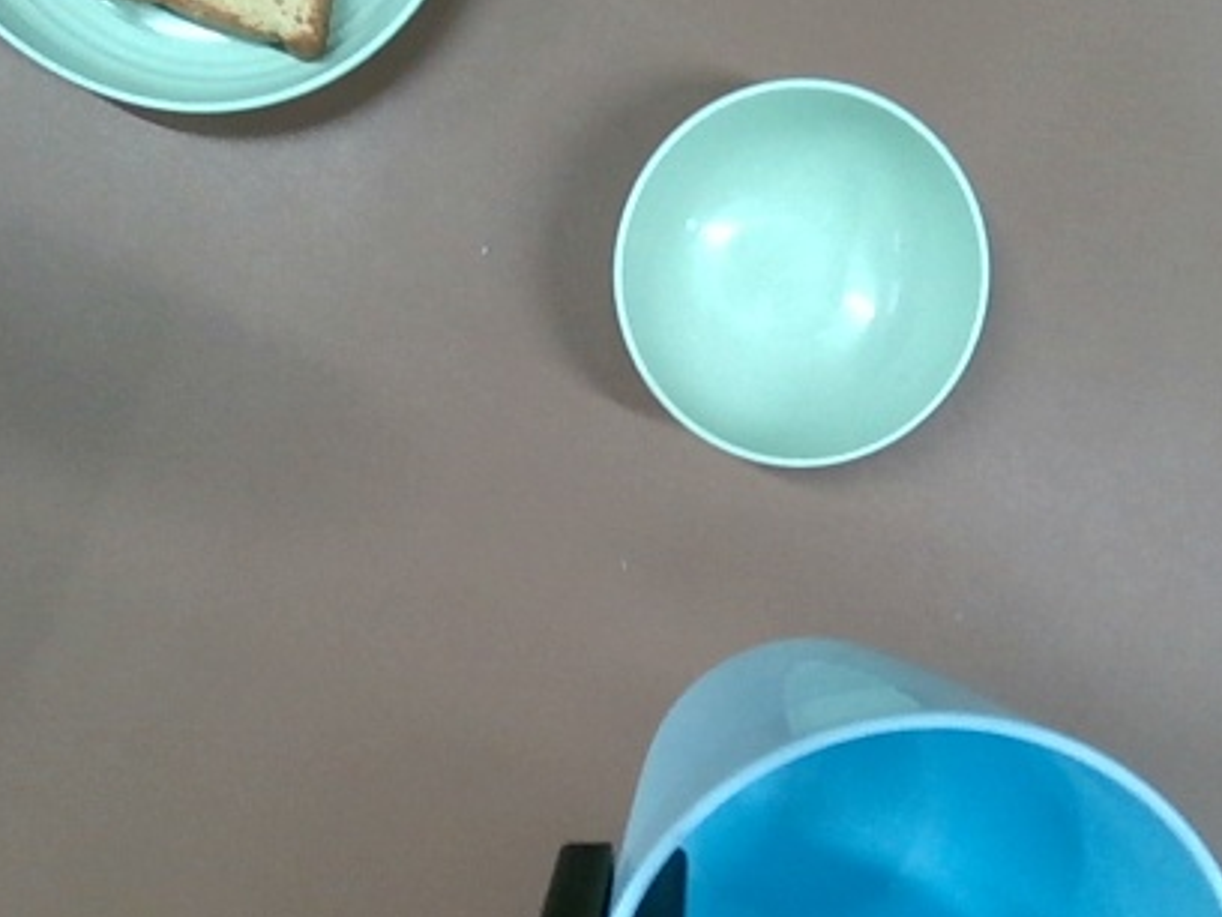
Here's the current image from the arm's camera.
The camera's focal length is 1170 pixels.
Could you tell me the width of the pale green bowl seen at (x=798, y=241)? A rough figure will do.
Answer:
13 centimeters
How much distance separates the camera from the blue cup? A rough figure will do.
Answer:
The blue cup sits about 21 centimeters away.
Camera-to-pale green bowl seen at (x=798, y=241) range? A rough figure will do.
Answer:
I'd estimate 45 centimeters.
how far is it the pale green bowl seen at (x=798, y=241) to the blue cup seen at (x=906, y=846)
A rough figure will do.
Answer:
They're about 30 centimeters apart.
